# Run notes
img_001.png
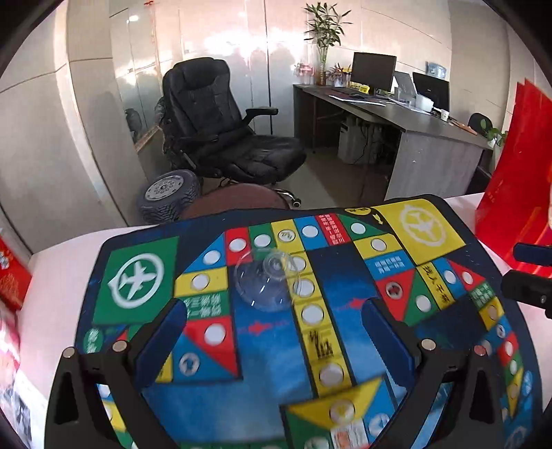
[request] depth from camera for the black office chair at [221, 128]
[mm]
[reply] Looks like 1261 millimeters.
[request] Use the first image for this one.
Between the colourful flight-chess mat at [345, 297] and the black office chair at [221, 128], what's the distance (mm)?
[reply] Best guess: 1397 millimeters.
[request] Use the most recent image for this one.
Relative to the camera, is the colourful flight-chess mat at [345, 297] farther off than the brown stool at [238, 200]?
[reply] no
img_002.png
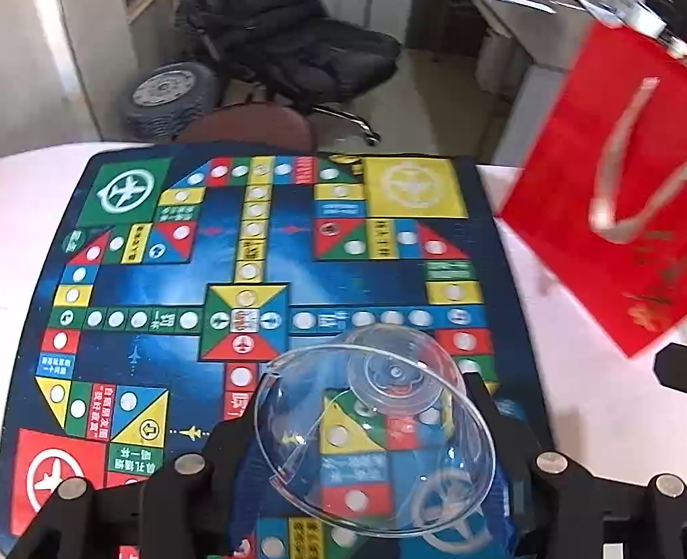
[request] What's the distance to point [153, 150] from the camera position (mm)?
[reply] Approximately 565 millimeters.
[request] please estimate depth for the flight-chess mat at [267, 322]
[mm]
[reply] The camera is 423 millimeters from the flight-chess mat at [267, 322].
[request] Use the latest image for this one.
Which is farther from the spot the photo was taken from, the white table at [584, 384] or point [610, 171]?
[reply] The white table at [584, 384].
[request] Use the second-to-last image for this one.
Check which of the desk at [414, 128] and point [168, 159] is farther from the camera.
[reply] Looks like point [168, 159].
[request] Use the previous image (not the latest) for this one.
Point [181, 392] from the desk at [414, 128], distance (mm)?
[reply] My estimate is 1034 millimeters.
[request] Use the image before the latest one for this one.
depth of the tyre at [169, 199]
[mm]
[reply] The camera is 813 millimeters from the tyre at [169, 199].
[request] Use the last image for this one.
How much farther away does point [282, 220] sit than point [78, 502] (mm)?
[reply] Point [282, 220] is farther by 434 millimeters.
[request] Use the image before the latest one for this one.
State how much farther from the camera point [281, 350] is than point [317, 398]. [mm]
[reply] Depth difference is 32 millimeters.
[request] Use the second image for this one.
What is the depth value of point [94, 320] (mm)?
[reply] 412 millimeters from the camera.
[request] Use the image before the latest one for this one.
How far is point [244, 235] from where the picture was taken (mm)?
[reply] The camera is 261 millimeters from point [244, 235].
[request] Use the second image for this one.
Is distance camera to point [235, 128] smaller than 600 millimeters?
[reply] no
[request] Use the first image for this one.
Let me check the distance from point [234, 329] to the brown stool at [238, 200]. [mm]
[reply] My estimate is 458 millimeters.
